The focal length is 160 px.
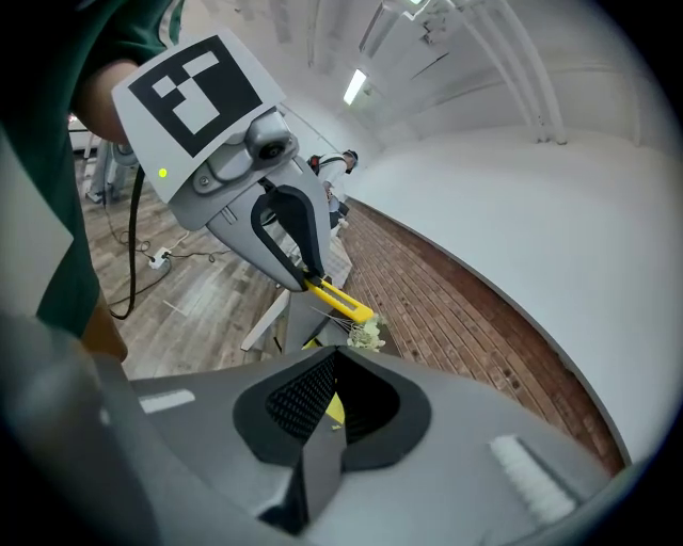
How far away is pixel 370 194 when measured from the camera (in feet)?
8.635

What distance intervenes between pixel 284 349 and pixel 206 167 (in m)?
0.484

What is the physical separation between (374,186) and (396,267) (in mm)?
1975

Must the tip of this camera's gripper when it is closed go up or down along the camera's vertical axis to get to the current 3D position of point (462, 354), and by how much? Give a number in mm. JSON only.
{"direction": "down", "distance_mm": 410}

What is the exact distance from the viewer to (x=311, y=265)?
0.524 ft

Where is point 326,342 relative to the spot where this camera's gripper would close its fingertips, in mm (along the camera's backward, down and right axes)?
(-394, 187, -39)

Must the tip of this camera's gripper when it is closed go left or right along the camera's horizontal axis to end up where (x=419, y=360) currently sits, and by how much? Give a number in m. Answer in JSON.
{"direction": "right", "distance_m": 0.496}

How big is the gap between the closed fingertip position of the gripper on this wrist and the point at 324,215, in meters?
0.112

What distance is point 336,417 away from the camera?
346mm

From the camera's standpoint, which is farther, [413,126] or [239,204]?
[413,126]

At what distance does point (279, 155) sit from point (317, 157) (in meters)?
1.639

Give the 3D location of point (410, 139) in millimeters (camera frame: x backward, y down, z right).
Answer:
(-2623, -2679, 1439)

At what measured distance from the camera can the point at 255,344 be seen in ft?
3.641

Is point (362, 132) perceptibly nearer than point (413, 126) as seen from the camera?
No

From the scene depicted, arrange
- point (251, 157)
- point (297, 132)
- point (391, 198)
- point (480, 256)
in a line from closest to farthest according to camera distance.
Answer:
point (251, 157)
point (480, 256)
point (391, 198)
point (297, 132)

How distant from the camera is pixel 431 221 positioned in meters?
1.244

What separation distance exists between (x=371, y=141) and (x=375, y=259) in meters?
3.795

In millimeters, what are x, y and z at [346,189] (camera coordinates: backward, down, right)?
(-4022, -2133, 164)

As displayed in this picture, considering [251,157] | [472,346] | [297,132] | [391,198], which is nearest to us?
[251,157]

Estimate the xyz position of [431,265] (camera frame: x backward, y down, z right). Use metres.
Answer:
(-1.181, -0.036, 0.726)

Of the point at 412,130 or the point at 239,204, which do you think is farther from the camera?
the point at 412,130

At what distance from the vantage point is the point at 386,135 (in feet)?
10.309

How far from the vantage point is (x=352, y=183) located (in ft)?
13.060

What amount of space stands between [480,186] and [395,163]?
2.072 metres

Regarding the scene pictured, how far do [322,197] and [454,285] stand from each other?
1.138 metres

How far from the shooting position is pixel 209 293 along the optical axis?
1.093 m

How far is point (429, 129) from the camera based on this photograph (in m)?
1.990
